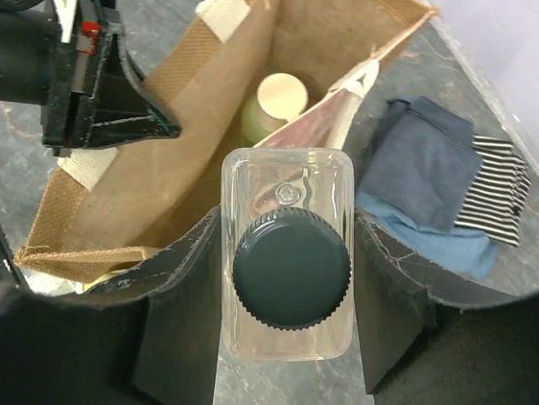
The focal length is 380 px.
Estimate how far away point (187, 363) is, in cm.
8.2
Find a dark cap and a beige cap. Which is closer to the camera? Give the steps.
Dark cap: pixel (291, 265), depth ≈ 11.8 cm
Beige cap: pixel (282, 93), depth ≈ 36.0 cm
Compare the depths: 11.8 < 36.0
Answer: dark cap
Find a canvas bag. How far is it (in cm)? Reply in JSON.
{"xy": [299, 11], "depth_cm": 39.4}
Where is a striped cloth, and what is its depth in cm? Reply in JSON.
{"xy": [498, 193], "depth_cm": 52.4}
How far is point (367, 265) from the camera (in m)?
0.10
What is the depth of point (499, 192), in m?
0.52
